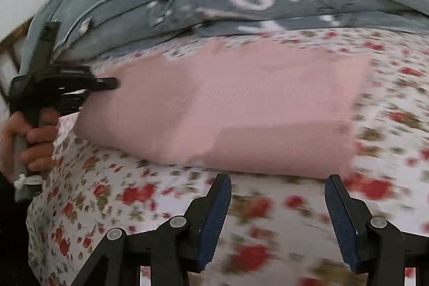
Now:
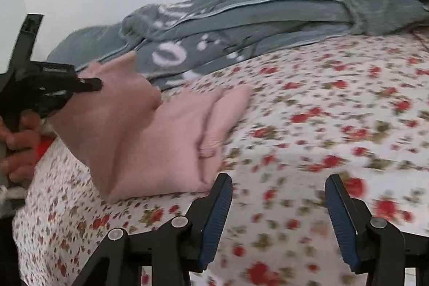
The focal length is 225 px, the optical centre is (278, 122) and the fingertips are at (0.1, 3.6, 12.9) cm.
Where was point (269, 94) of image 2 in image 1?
[388, 73]
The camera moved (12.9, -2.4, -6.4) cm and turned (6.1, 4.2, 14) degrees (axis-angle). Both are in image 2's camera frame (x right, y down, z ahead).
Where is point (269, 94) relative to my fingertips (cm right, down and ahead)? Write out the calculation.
Same point in image 1: (388, 73)
Lens distortion: too large to triangulate
Depth by eye ≈ 36.2 cm
Right of the camera = (x - centre x) × depth / focal length = (269 - 278) × 36.2 / 225 = -1.4 cm
Down from the camera = (y - centre y) × depth / focal length = (94 - 122) × 36.2 / 225 = -4.5 cm
From the fingertips = (right, down, depth) - fingertips = (-1.4, -4.5, 36.2) - (0.1, 3.6, 12.9) = (-1.5, -8.1, 23.3) cm
Between the fingers? no
